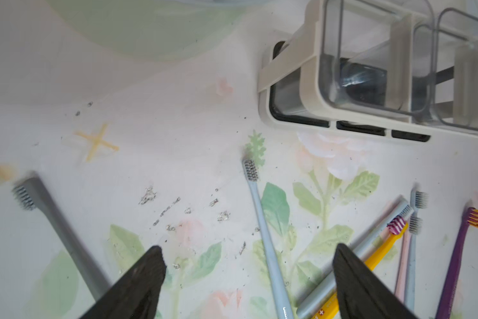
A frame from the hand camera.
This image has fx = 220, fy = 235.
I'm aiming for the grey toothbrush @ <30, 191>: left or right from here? Left.
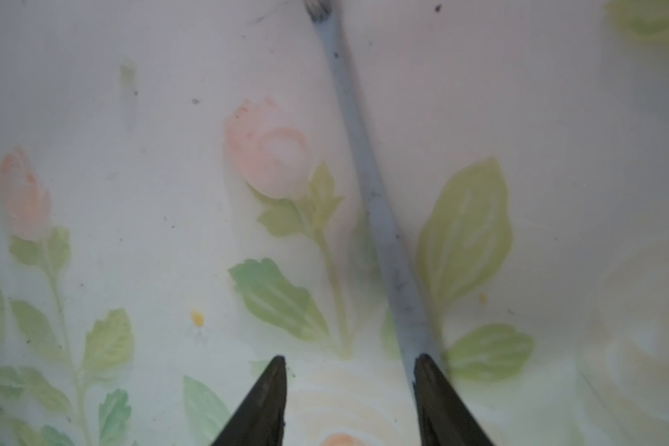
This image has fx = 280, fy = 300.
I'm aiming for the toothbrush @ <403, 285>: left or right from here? Right.
